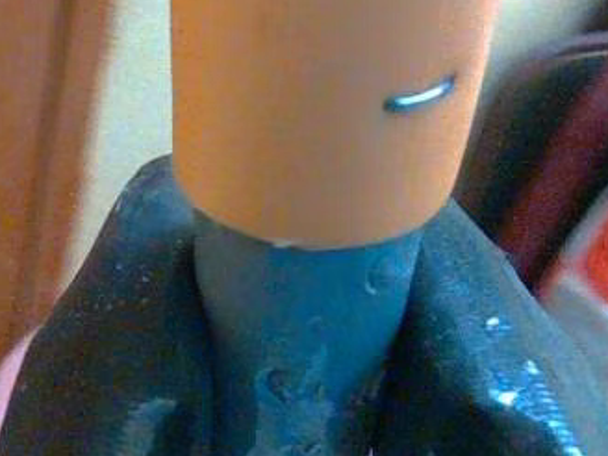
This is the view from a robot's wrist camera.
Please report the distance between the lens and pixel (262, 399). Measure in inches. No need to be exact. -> 3 in
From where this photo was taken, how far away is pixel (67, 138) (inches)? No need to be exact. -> 25 in
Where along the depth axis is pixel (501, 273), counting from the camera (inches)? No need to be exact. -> 3 in
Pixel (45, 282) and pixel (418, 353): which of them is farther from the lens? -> pixel (45, 282)
